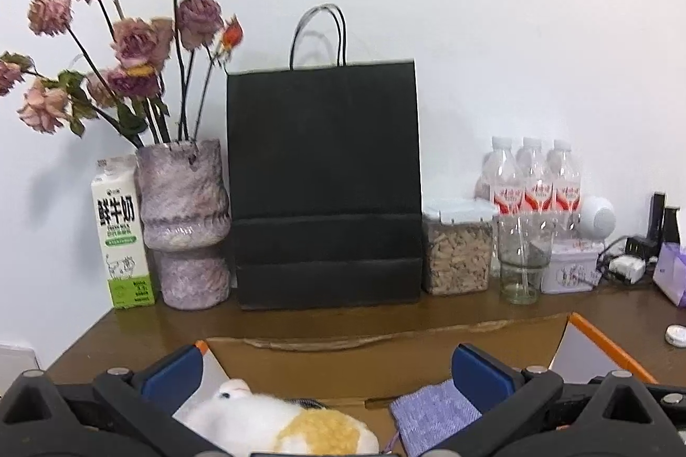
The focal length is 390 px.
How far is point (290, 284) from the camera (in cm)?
53.1
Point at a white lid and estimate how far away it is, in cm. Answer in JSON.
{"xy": [449, 210], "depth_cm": 50.8}
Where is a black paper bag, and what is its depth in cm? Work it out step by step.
Location: (324, 144)
Endpoints: (319, 67), (330, 306)
Size in the image = sqrt((330 - 319)^2 + (306 - 67)^2) = 239 px
Real size: about 32.0 cm
Distance = focal length * real size / size in the image = 390 * 32.0 / 239 = 52.2 cm
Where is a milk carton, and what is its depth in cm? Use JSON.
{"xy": [114, 196], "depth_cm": 51.7}
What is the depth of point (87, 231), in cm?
63.1
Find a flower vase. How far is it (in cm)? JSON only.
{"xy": [187, 220], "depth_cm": 50.1}
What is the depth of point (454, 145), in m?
0.593
